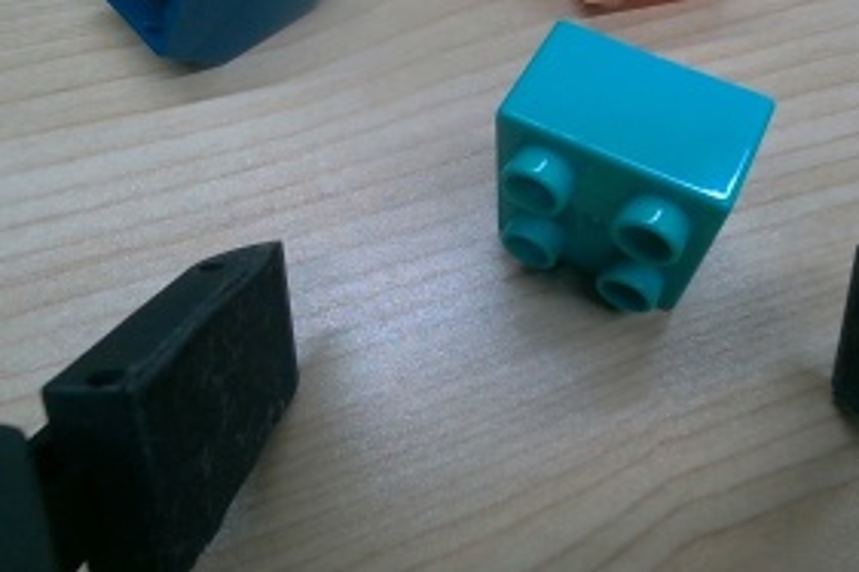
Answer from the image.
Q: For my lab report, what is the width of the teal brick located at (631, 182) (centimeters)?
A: Something like 3.1cm.
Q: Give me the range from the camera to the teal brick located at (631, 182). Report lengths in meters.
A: I'd estimate 0.083m.
